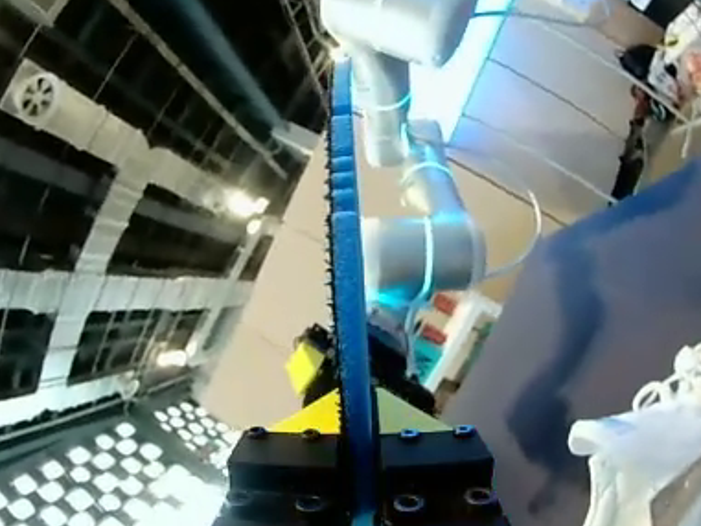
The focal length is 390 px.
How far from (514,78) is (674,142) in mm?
1125

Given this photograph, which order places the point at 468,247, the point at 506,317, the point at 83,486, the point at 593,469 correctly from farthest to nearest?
the point at 83,486, the point at 506,317, the point at 468,247, the point at 593,469

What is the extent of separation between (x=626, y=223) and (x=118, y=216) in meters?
6.56

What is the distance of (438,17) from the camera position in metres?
0.39

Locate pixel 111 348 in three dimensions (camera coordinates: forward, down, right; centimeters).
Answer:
(669.4, 178.5, -484.1)

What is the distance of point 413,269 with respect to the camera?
0.54m

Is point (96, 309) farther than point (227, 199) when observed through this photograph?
No

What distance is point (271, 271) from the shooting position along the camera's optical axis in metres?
2.50

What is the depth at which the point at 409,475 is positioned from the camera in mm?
73

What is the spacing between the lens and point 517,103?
2.19 m

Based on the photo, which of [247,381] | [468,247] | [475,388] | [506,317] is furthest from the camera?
[247,381]

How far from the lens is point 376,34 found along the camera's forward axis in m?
0.43

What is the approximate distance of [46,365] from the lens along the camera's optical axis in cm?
520.2

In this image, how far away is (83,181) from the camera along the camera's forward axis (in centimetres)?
488.2

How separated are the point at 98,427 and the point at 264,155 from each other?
7.10m

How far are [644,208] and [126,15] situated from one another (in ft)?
20.59

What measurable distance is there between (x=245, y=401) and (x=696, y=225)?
2.81 m

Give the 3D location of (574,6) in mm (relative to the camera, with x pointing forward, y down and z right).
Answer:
(2045, -1872, 1650)

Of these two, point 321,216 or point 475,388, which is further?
point 321,216

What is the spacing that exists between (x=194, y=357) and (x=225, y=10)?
741.9 centimetres

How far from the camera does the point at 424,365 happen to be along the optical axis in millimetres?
1776

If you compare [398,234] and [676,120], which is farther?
[676,120]

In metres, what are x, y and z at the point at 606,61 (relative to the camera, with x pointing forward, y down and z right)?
(1.486, -1.023, 1.318)
